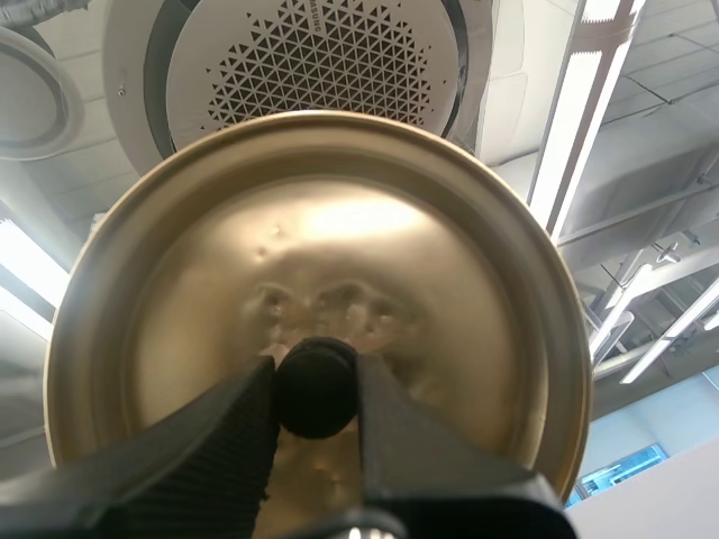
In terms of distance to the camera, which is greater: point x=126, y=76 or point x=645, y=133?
Point x=645, y=133.
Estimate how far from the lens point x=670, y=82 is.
10.3ft.
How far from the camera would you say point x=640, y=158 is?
9.5ft.
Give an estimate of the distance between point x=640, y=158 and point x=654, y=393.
11.3ft.
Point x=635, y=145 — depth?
9.7ft.
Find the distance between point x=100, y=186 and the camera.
8.1ft.
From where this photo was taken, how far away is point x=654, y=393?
16.6ft.
